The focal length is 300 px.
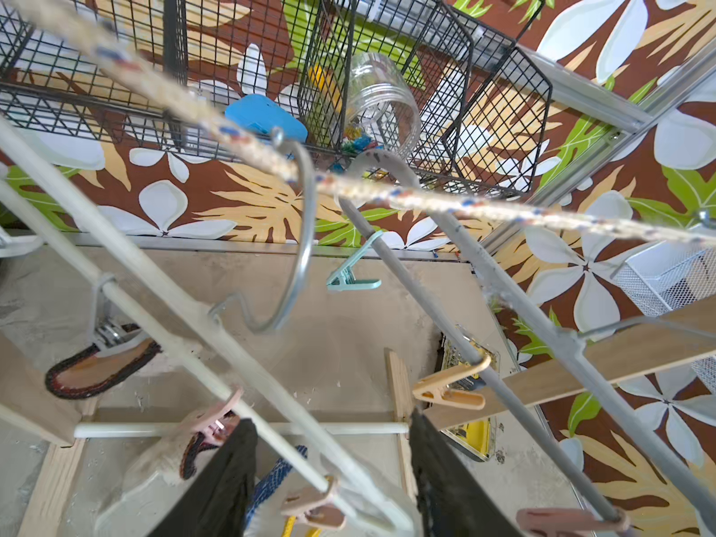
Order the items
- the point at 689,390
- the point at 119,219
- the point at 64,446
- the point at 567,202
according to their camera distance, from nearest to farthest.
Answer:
1. the point at 64,446
2. the point at 119,219
3. the point at 689,390
4. the point at 567,202

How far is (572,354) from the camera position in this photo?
17.8cm

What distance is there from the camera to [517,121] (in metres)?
0.489

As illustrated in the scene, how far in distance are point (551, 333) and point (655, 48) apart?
518 millimetres

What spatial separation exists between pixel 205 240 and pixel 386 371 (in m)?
0.382

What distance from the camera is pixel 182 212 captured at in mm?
459

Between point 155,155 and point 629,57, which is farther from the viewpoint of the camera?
point 629,57

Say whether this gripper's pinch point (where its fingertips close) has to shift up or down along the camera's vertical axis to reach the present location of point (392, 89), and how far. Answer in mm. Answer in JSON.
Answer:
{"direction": "up", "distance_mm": 187}

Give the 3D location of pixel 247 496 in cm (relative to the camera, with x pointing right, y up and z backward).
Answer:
(-3.2, -6.0, -8.3)

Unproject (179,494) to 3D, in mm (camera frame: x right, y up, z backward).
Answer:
(-204, -241, -331)

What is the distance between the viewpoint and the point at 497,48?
13.50 inches

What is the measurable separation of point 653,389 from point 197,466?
0.702 meters

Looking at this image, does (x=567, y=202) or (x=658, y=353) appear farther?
(x=567, y=202)

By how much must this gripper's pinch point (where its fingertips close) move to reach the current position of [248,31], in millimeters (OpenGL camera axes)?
(-104, 272, -195)

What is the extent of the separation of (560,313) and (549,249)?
0.130m

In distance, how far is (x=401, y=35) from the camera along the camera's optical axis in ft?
1.013

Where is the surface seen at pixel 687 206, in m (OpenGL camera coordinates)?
(0.509, 0.090, -0.504)

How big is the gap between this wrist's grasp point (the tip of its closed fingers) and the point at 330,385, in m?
0.392

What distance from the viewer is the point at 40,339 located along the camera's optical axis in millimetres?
336

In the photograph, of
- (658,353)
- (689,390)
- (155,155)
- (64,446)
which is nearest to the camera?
(658,353)

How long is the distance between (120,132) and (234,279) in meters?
0.237

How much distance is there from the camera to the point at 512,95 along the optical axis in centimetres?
44.4

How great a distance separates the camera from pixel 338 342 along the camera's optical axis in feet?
1.670

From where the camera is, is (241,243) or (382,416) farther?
(241,243)

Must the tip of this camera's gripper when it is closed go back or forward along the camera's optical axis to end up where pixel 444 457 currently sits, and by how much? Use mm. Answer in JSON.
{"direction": "back", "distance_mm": 19}

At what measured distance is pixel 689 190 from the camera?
50.2 cm

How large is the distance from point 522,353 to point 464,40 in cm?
64.2
